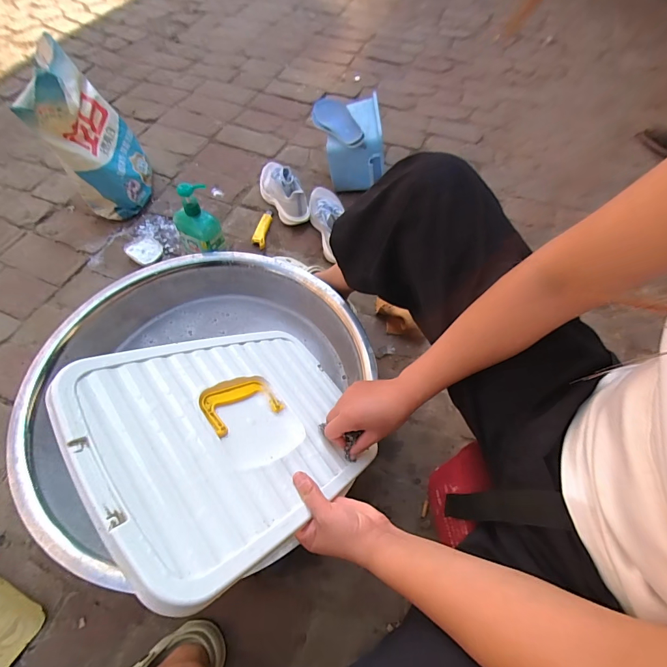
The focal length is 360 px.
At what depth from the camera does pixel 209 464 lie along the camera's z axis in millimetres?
389

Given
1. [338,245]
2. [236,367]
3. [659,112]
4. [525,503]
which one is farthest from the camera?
[659,112]

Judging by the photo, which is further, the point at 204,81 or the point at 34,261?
the point at 204,81

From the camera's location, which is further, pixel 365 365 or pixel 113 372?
pixel 365 365

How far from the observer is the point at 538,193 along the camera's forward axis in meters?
1.178

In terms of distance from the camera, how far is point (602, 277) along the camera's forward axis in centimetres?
32.7

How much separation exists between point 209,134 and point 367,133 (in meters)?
0.643

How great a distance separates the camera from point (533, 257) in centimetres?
38.0

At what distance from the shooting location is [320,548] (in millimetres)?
397

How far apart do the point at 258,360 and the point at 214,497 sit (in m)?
0.226

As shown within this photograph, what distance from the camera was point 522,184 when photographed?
3.946 ft

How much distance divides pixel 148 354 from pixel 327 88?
58.35 inches

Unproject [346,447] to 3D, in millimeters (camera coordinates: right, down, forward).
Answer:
(19, 157, 506)

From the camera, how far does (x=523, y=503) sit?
36.0 centimetres

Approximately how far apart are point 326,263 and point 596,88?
1504 mm

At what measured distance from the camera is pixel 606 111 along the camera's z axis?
1.441 meters

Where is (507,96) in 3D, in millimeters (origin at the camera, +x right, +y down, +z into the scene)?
(694, -946, 1459)

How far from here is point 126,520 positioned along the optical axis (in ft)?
1.000

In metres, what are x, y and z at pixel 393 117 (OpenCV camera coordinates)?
(0.223, -0.808, 1.366)

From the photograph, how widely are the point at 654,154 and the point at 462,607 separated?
5.363ft

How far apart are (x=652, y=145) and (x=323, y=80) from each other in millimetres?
1248

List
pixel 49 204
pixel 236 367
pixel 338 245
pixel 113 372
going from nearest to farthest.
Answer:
pixel 113 372 < pixel 236 367 < pixel 338 245 < pixel 49 204
